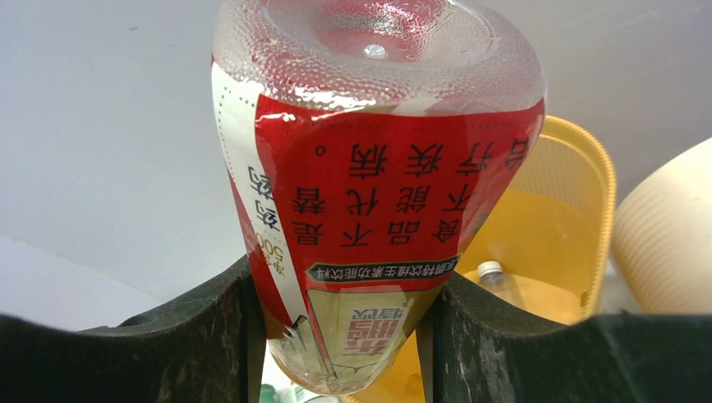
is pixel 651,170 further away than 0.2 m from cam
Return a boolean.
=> true
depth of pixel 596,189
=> 0.262 m
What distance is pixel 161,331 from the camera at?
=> 0.063 m
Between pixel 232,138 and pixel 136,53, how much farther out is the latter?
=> 0.271 m
